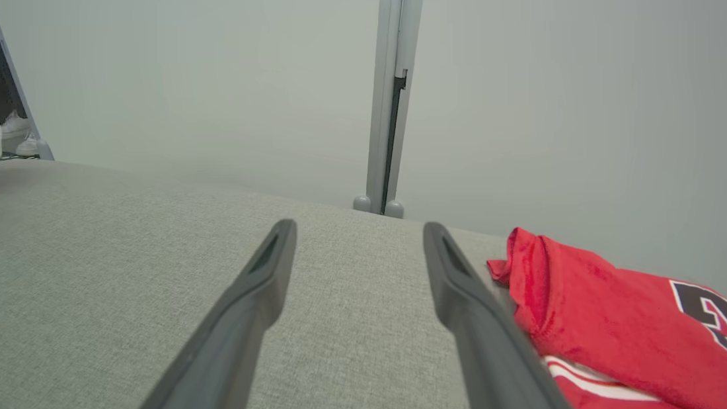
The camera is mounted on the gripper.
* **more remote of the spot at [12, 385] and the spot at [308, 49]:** spot at [308, 49]
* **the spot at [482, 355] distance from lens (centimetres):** 6
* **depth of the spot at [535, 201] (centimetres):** 60
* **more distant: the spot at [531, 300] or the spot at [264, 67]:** spot at [264, 67]
